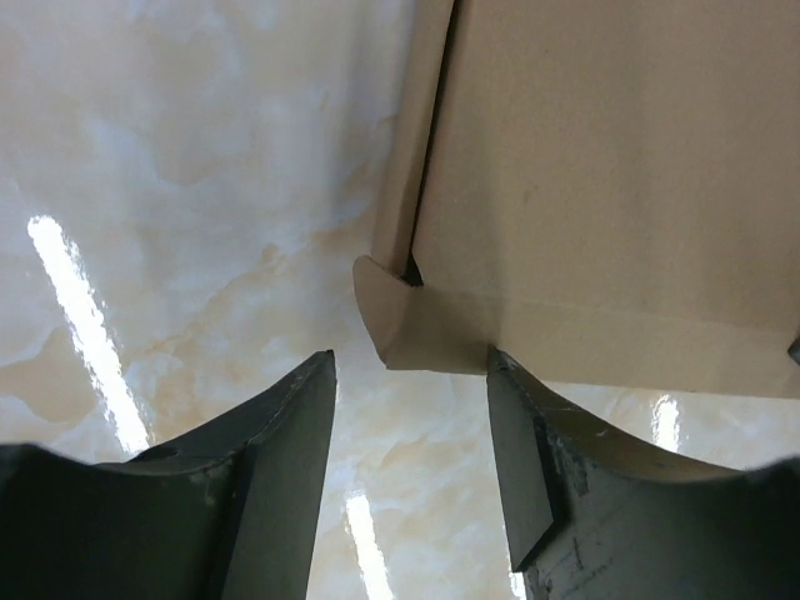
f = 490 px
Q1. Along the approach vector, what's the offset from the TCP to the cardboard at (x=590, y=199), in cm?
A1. 2.9 centimetres

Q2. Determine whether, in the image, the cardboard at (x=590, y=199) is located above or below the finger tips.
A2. above

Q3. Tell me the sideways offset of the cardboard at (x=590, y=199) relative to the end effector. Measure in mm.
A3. 51 millimetres right

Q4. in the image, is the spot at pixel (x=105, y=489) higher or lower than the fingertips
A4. lower

